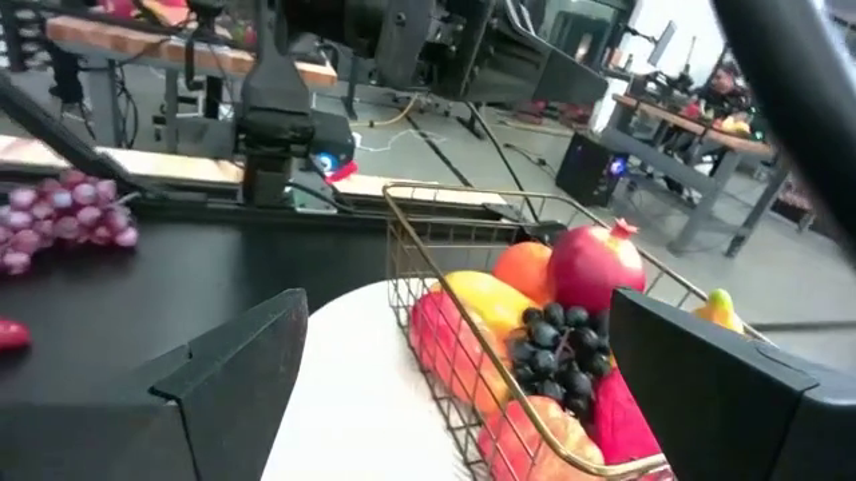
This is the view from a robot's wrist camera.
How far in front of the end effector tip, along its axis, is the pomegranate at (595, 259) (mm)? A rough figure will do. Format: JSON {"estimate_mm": 218}
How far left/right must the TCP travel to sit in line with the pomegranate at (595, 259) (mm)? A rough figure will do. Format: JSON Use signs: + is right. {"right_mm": 123}
